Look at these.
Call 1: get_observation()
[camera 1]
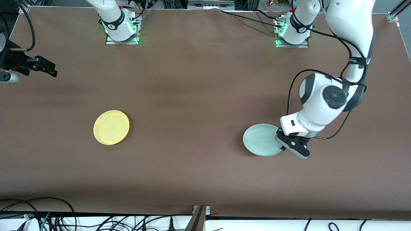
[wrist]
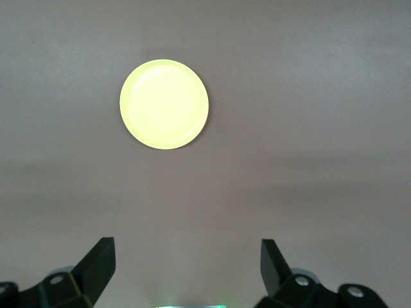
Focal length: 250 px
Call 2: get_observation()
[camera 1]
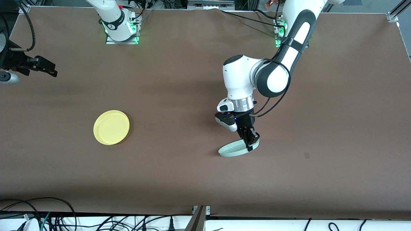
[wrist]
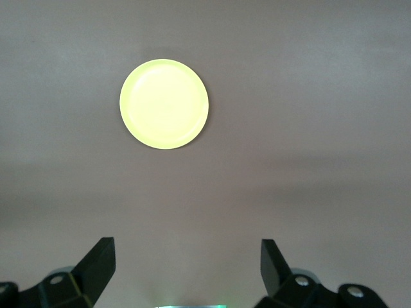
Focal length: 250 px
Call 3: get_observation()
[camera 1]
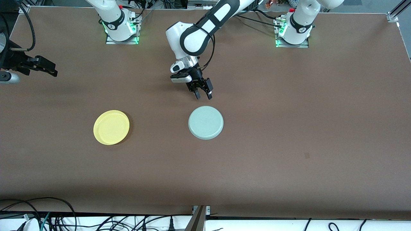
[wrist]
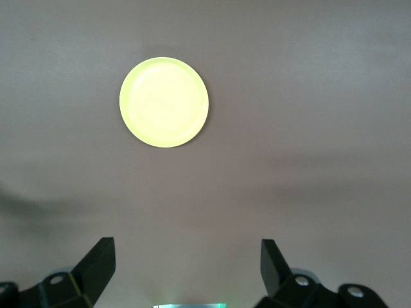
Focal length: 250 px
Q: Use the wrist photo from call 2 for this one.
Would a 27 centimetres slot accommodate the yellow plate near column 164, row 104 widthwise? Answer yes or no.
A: yes
